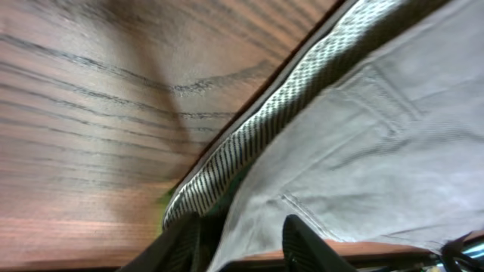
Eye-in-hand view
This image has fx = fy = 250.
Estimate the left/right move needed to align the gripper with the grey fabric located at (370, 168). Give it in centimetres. Approximately 6.6 centimetres to the right.
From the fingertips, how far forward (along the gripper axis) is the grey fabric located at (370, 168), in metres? 0.034 metres more.
